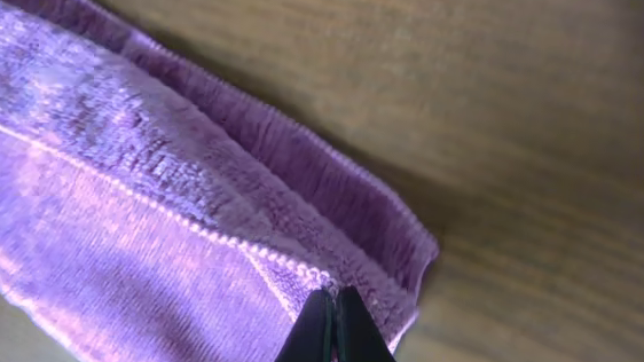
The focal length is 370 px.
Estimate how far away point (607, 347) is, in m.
0.125
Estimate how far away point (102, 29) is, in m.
0.166
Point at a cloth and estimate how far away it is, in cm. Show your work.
Position in the image: (116, 194)
Opposite edges: (82, 361), (244, 93)
Apparent size = √((244 - 82)² + (361 - 93)²) = 313 px
Actual size ≈ 13.8 cm
Distance from the camera = focal length × actual size / apparent size = 370 × 13.8 / 313 = 16.3 cm
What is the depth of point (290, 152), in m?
0.145
